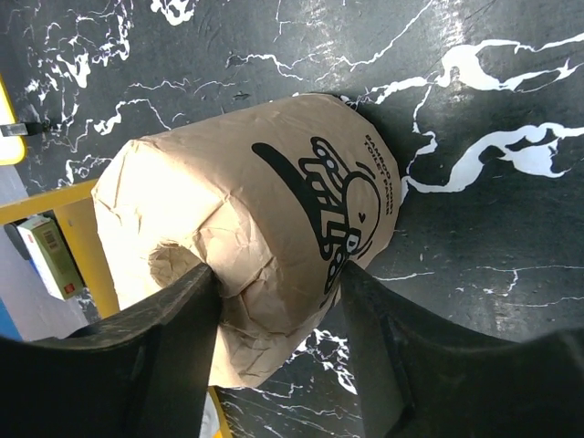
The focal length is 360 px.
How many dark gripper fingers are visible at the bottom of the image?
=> Two
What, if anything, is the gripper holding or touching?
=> The gripper appears to be touching a brown paper-wrapped roll with black printing.
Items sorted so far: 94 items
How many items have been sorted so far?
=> 94 items
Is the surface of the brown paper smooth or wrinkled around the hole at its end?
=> Wrinkled
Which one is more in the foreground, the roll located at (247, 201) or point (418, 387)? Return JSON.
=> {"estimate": "point (418, 387)"}
